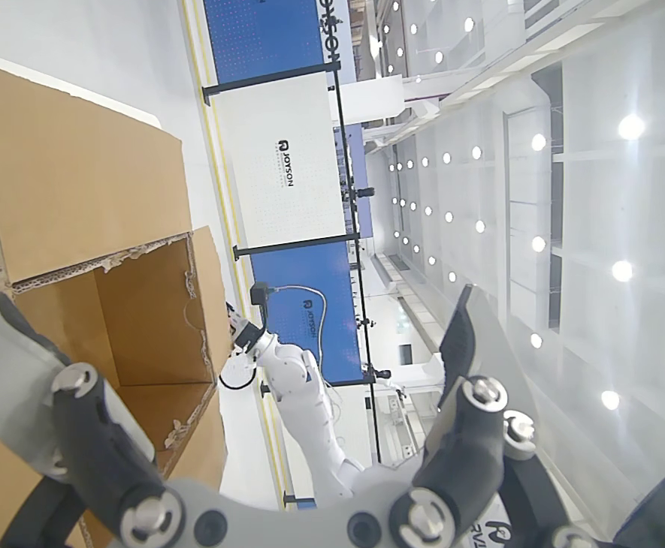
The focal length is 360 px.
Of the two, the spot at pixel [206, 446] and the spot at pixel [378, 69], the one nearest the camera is the spot at pixel [206, 446].
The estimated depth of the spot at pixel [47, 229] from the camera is 20cm.
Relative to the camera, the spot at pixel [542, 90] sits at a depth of 482cm.
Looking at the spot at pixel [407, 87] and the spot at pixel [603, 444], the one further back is the spot at pixel [407, 87].
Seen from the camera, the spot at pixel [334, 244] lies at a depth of 327cm.
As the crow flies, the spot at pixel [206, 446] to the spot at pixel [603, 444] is 576cm.
